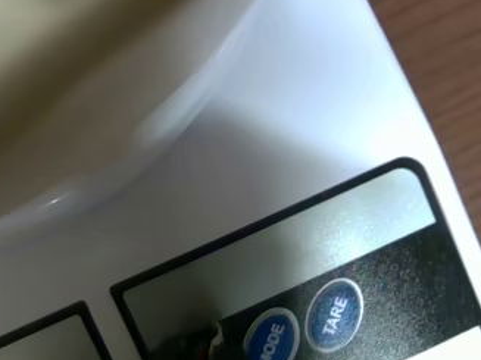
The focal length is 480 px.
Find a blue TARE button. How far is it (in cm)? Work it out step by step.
Pixel: (334, 313)
Opposite edges: (322, 352), (346, 279)
Span in pixels = sqrt((346 - 322)**2 + (352 - 279)**2) = 77 px
Real span ~ 1.6 cm
Distance = focal length * real span / span in pixels = 480 * 1.6 / 77 = 10.0 cm
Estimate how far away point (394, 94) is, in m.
0.097
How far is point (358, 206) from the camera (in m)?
0.097
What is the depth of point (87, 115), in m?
0.095
